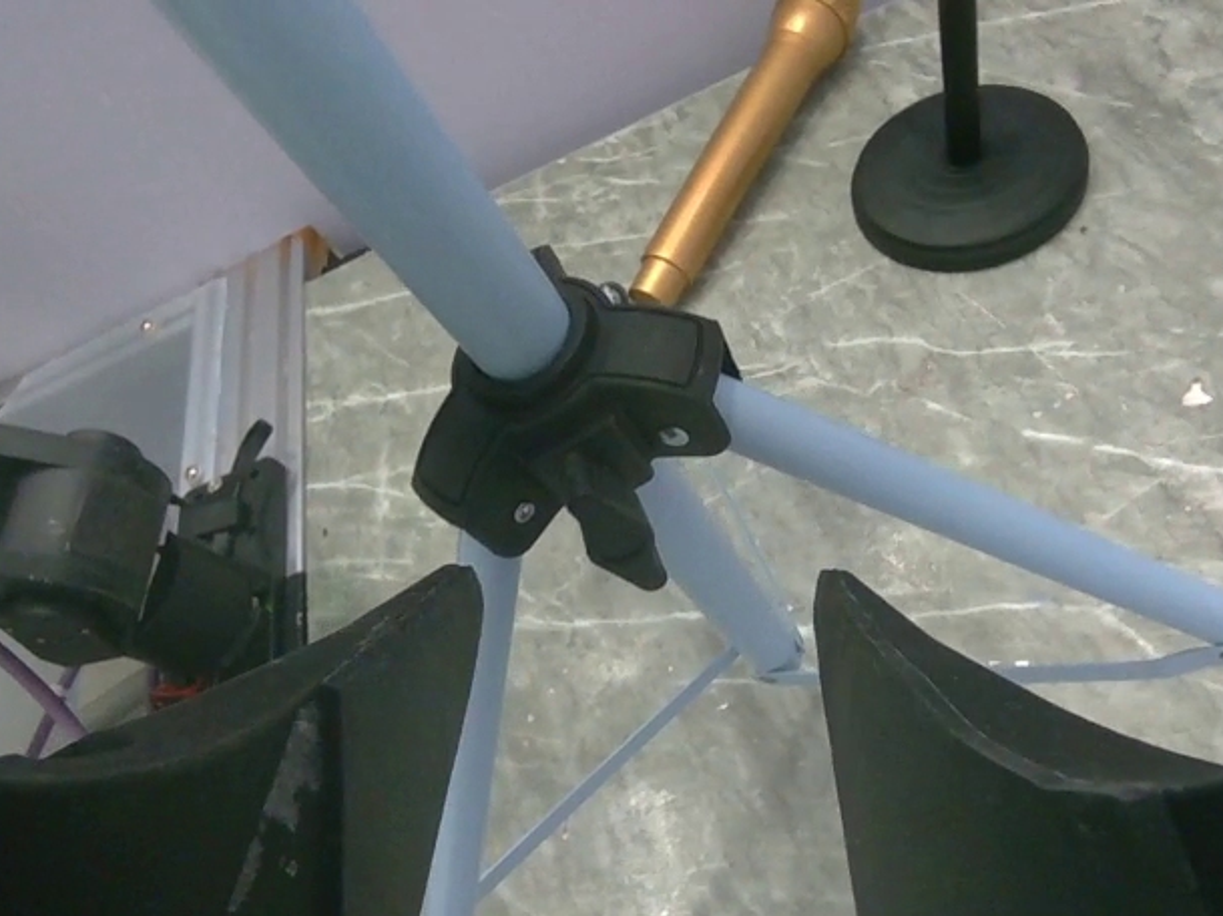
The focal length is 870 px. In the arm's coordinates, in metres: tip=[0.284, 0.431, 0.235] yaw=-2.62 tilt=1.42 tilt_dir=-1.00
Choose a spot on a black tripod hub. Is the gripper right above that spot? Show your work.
Black tripod hub: at (573, 412)
Going straight down, the gripper lands at: (853, 814)
Offset right in the image ≈ -0.008 m
Offset up in the image ≈ 0.028 m
Image right, in the arm's axes = (cos(yaw), sin(yaw)) = (cos(-2.62), sin(-2.62)) = (-0.867, -0.498)
Image up, in the arm's axes = (-sin(yaw), cos(yaw)) = (0.498, -0.867)
Move = offset right · image right + offset up · image up = -0.008 · (-0.867, -0.498) + 0.028 · (0.498, -0.867) = (0.021, -0.020) m
Target = tip + move = (0.284, 0.431) + (0.021, -0.020) = (0.305, 0.411) m
Distance to move = √(0.021² + (-0.020)²) = 0.029 m
Lined up (within 0.02 m)? 0.029 ≥ 0.02, so no
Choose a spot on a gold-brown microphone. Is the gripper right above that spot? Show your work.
Gold-brown microphone: at (742, 141)
Going straight down, the gripper lands at: (853, 814)
Offset right in the image ≈ -0.020 m
Offset up in the image ≈ 0.344 m
Image right, in the arm's axes = (cos(yaw), sin(yaw)) = (cos(-2.62), sin(-2.62)) = (-0.867, -0.498)
Image up, in the arm's axes = (-sin(yaw), cos(yaw)) = (0.498, -0.867)
Move = offset right · image right + offset up · image up = -0.020 · (-0.867, -0.498) + 0.344 · (0.498, -0.867) = (0.189, -0.288) m
Target = tip + move = (0.284, 0.431) + (0.189, -0.288) = (0.473, 0.143) m
Distance to move = √(0.189² + (-0.288)²) = 0.344 m
Lined up (within 0.02 m)? 0.344 ≥ 0.02, so no
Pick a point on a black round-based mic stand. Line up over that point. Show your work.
Black round-based mic stand: at (970, 151)
Going straight down, the gripper lands at: (853, 814)
Offset right in the image ≈ 0.092 m
Offset up in the image ≈ 0.295 m
Image right, in the arm's axes = (cos(yaw), sin(yaw)) = (cos(-2.62), sin(-2.62)) = (-0.867, -0.498)
Image up, in the arm's axes = (-sin(yaw), cos(yaw)) = (0.498, -0.867)
Move = offset right · image right + offset up · image up = 0.092 · (-0.867, -0.498) + 0.295 · (0.498, -0.867) = (0.067, -0.302) m
Target = tip + move = (0.284, 0.431) + (0.067, -0.302) = (0.351, 0.129) m
Distance to move = √(0.067² + (-0.302)²) = 0.309 m
Lined up to begin with (within 0.02 m)? 0.309 ≥ 0.02, so no
